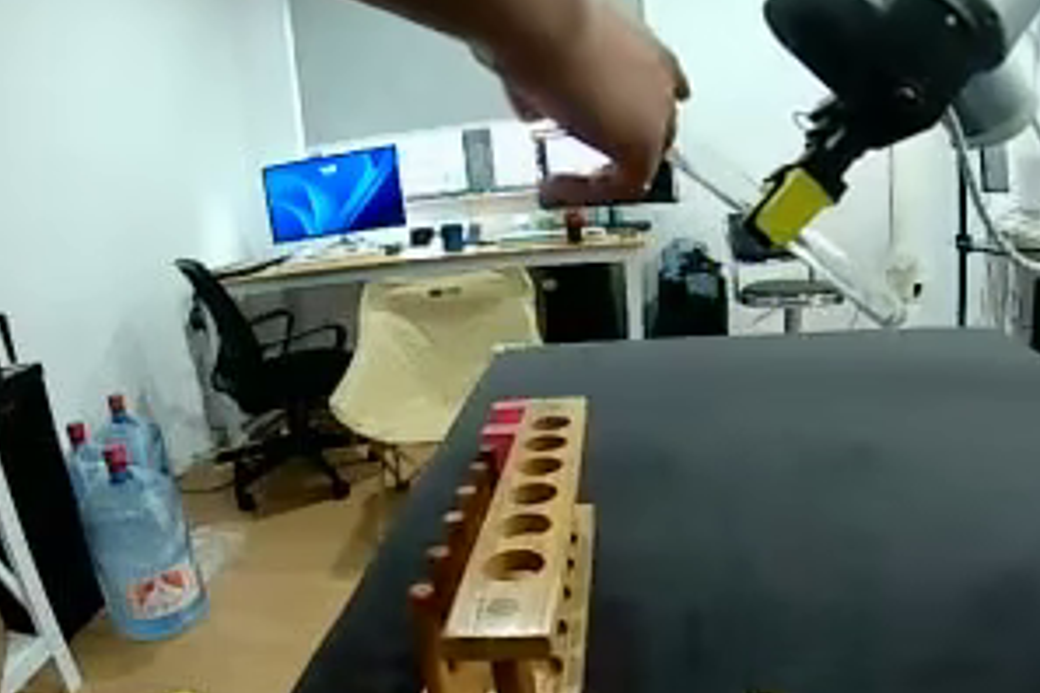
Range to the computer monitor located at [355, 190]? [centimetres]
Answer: 282.8 cm
